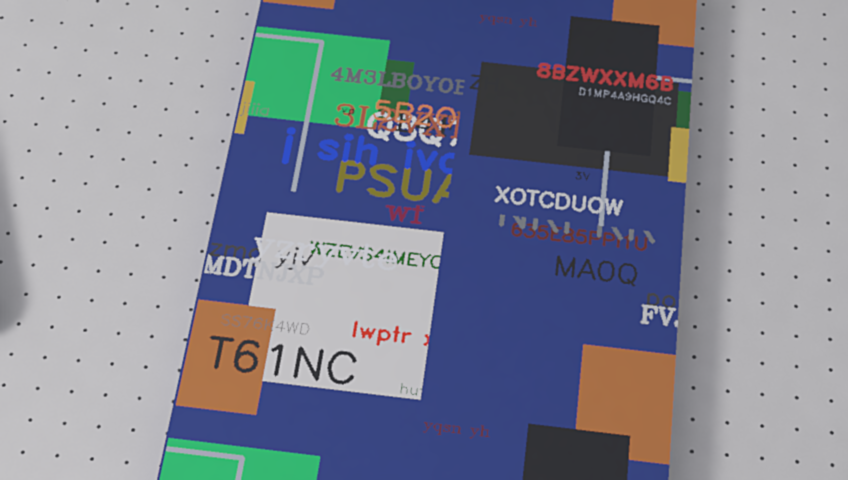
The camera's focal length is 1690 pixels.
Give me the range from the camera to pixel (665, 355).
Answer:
46.9 cm
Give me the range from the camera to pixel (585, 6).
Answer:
52.8 cm
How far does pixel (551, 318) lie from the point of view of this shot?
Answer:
47.5 cm
